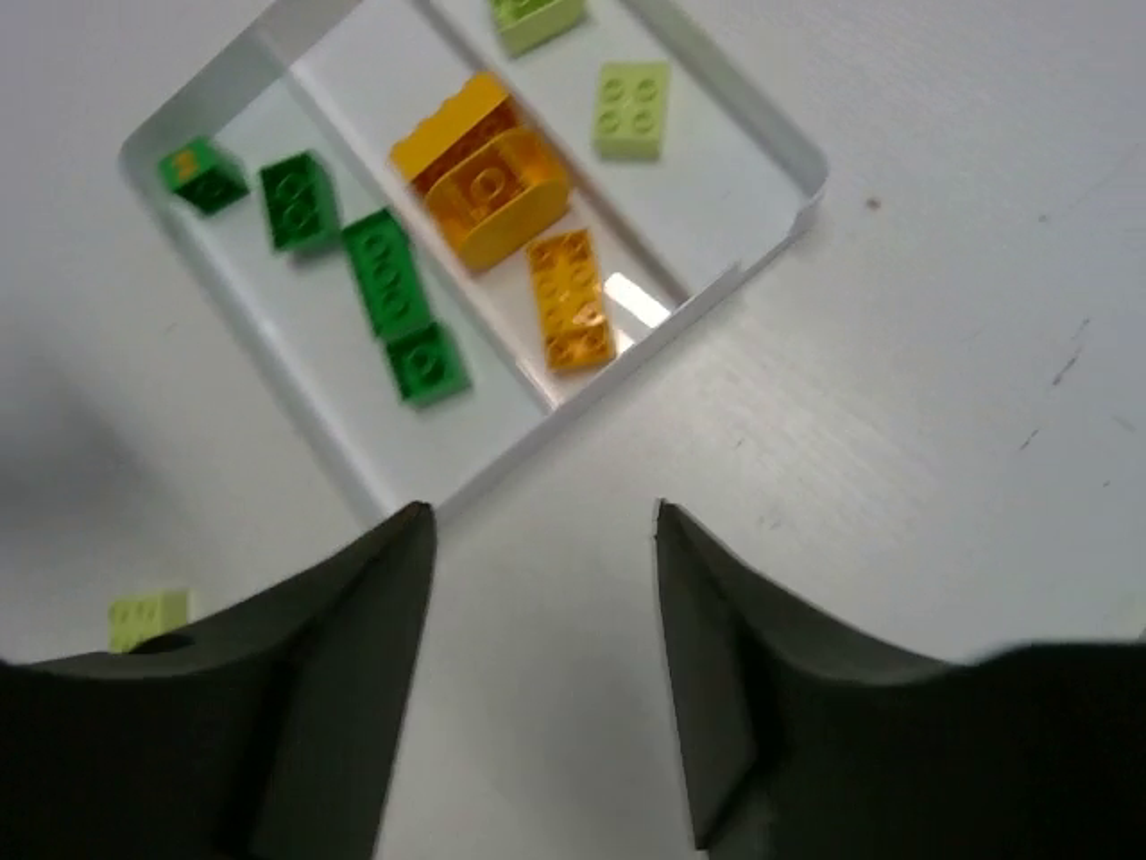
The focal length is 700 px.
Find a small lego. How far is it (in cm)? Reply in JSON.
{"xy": [201, 174], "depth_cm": 36.2}
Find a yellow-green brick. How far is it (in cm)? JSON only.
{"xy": [140, 617], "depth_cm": 35.7}
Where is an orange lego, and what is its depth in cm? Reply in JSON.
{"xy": [563, 267], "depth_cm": 32.9}
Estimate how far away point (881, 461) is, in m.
0.313
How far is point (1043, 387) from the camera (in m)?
0.303
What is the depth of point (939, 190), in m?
0.319
